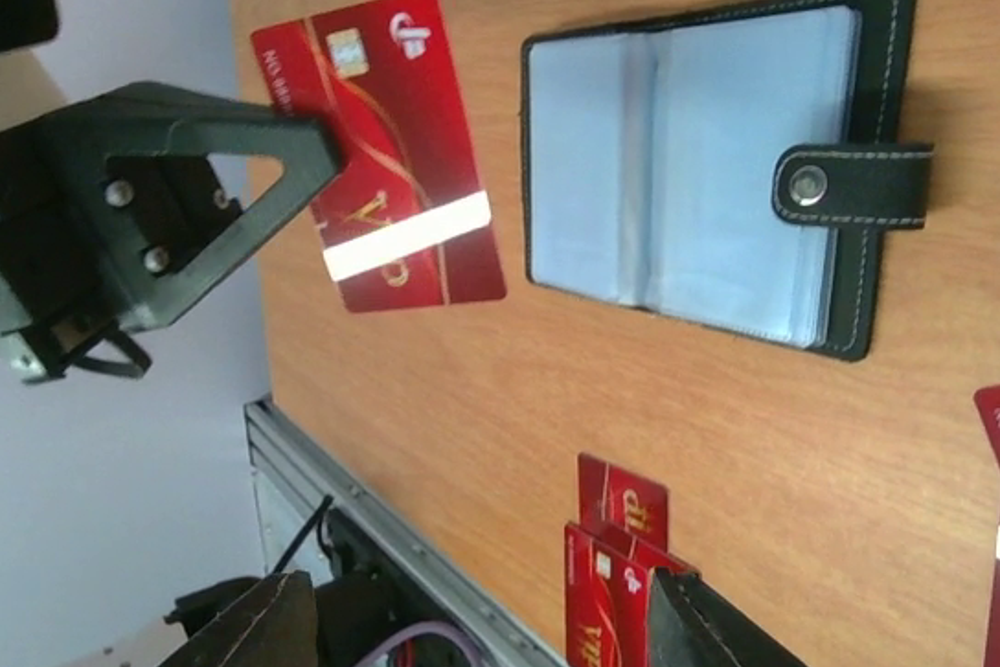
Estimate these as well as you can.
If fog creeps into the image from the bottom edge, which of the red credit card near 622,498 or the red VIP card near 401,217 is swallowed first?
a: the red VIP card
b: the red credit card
b
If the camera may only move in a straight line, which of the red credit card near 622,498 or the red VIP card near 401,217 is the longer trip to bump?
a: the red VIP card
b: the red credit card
b
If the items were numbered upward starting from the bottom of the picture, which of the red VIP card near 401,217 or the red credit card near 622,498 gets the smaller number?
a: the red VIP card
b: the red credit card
b
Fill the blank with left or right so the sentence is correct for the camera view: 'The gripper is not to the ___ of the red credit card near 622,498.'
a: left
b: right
b
